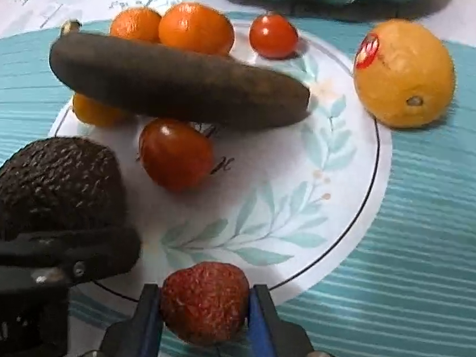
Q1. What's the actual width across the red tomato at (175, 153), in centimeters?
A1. 3.8

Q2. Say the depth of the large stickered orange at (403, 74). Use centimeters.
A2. 12.8

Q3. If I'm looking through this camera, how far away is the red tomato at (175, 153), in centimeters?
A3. 15.0

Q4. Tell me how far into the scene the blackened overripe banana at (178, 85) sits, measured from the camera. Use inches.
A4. 5.9

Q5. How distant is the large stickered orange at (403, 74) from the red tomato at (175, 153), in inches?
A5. 4.3

